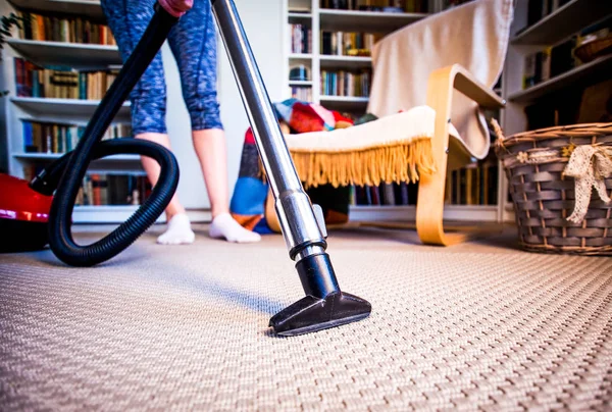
How wide is the white sock at (x=232, y=229), for grasping purposes, in cm?

7.5 cm

Let's figure out how wide the vacuum cleaner nozzle at (x=318, y=301) is. Use cm.

11.0 cm

How far off is the folded white blanket at (x=367, y=151) from whoever took this picture, in cm?

128.3 cm

So how far away from us is the white sock at (x=232, y=229) in this picture, in cm?

132.9 cm

how far away is the black vacuum hose at (x=96, y=150) from the white sock at (x=232, y=229)
Use cm.

49.6 cm

